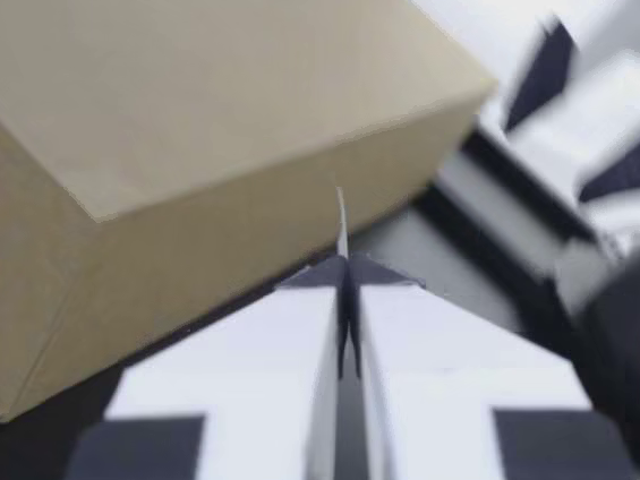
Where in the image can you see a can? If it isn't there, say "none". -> none
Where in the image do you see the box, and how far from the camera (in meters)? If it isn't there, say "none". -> (199,117), 0.303 metres
